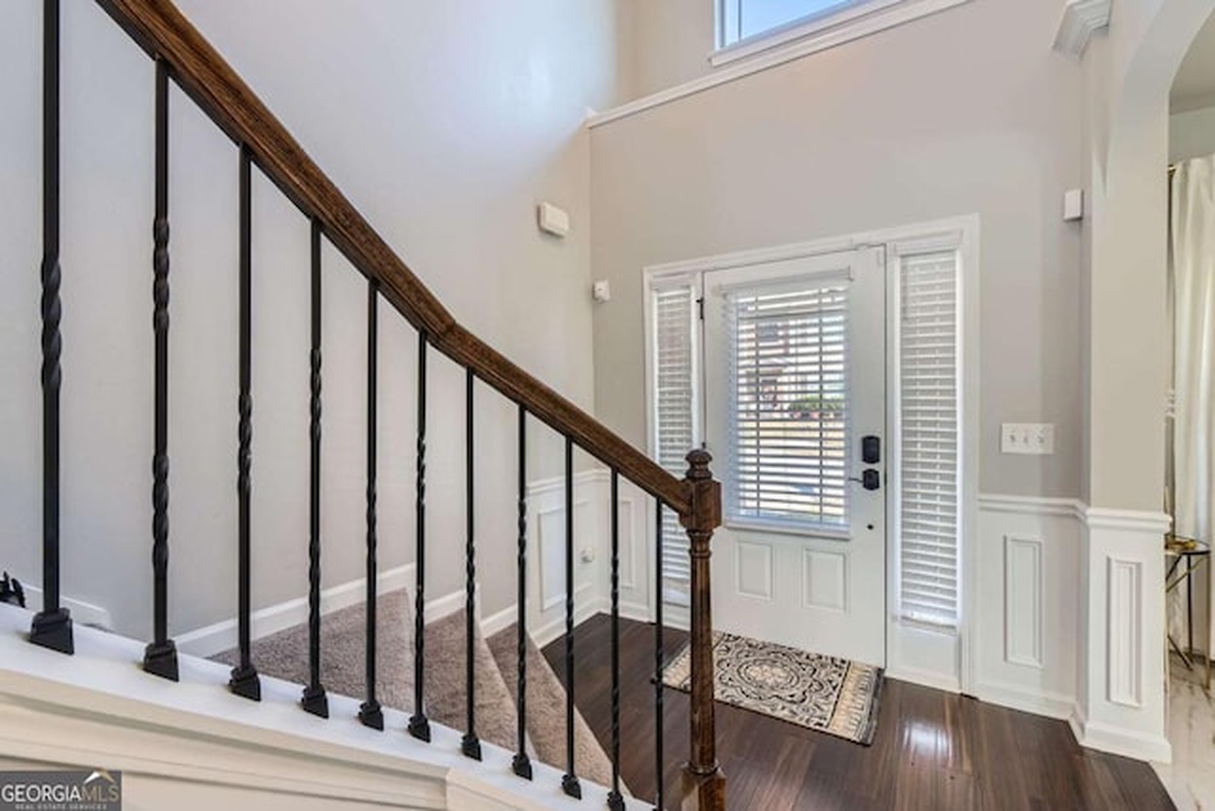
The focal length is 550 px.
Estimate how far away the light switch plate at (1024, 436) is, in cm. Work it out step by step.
Endpoints: (1000, 438), (1055, 438)
Physical span: about 23.6 cm
Apparent span = 1055 - 1000 = 55 px
Distance from the camera = focal length * physical span / apparent span = 550 * 23.6 / 55 = 236.0 cm
